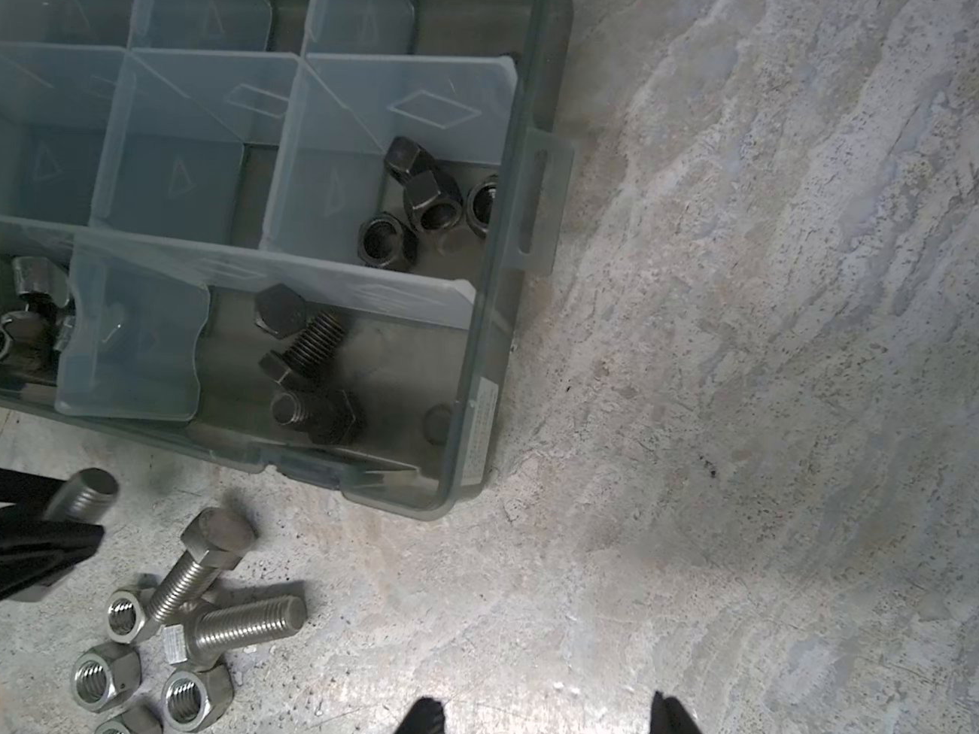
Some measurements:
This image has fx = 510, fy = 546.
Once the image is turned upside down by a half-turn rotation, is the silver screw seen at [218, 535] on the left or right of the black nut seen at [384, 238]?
Right
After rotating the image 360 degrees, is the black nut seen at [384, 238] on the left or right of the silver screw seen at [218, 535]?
Right
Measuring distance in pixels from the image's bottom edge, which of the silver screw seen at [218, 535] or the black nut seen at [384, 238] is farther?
The black nut
